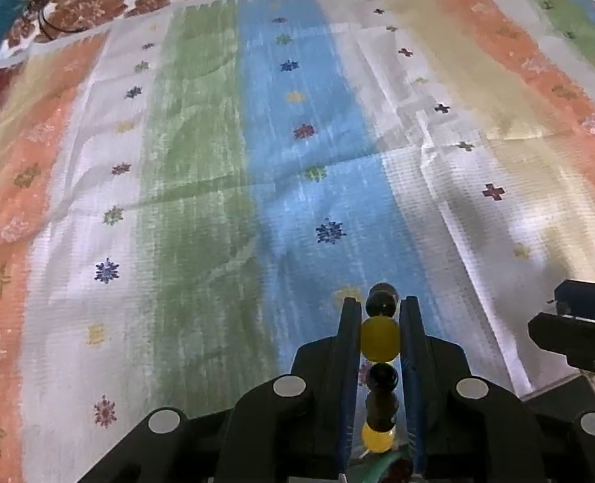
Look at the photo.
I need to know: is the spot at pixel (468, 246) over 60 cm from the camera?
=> no
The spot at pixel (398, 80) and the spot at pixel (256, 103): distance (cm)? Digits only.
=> 15.8
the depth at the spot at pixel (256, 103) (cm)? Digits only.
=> 40.8
